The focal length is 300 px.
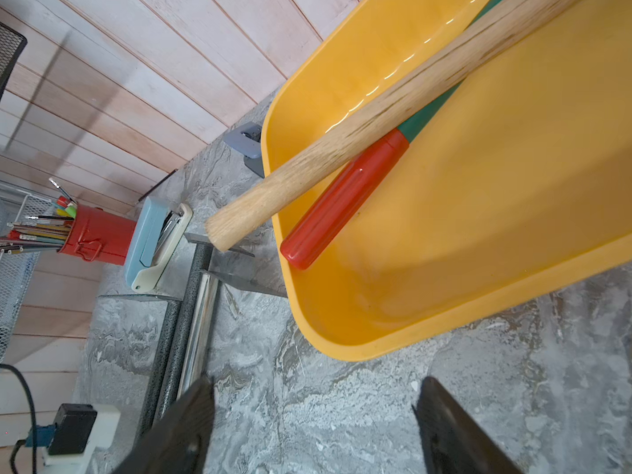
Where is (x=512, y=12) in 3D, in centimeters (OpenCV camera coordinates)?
(11.5, -12.3, 17.1)

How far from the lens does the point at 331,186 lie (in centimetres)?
20.6

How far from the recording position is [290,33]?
1.336ft

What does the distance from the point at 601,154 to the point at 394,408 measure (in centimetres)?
20.2

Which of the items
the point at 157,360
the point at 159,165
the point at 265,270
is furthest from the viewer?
the point at 159,165

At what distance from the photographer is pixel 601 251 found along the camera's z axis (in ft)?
0.38

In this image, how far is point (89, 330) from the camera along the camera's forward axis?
659 millimetres

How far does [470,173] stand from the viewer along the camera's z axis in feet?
0.73

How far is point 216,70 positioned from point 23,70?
28.8 centimetres

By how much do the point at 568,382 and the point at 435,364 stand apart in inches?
2.78

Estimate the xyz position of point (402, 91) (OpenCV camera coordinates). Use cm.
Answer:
(5.3, -8.4, 18.1)

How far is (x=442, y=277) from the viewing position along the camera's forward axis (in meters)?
0.22

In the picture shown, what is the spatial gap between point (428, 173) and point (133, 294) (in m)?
0.54

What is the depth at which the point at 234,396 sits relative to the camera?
12.82 inches

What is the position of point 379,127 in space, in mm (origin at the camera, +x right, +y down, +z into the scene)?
(40, -64, 184)

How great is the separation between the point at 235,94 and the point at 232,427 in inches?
17.44

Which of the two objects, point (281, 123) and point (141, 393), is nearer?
point (281, 123)

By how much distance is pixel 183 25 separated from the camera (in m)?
0.40

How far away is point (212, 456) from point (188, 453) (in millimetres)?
300

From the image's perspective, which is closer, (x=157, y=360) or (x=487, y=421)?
(x=487, y=421)

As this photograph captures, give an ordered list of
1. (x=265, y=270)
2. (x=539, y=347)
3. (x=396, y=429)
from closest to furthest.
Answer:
1. (x=539, y=347)
2. (x=396, y=429)
3. (x=265, y=270)

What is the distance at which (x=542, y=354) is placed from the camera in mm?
173
